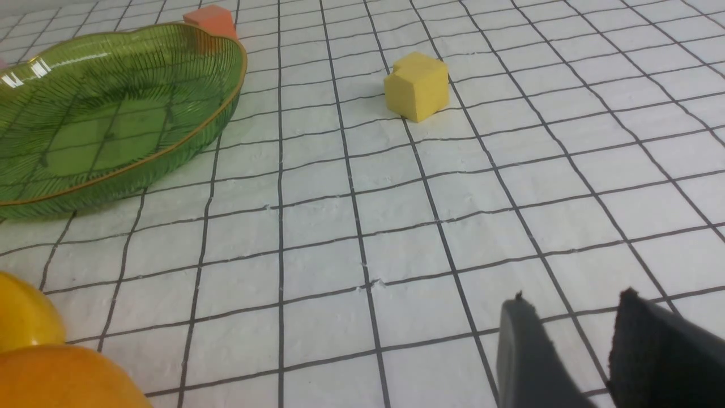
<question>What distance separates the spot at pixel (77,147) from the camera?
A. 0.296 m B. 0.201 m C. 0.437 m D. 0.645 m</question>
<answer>C.</answer>
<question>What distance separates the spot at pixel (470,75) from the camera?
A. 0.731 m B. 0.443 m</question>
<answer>B.</answer>
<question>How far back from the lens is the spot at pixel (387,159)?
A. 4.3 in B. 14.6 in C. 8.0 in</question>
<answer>B.</answer>
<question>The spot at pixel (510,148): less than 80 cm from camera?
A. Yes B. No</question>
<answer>A.</answer>
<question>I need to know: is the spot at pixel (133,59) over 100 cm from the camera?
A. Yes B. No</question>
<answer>B.</answer>
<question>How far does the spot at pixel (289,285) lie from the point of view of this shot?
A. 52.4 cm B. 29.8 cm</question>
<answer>B.</answer>
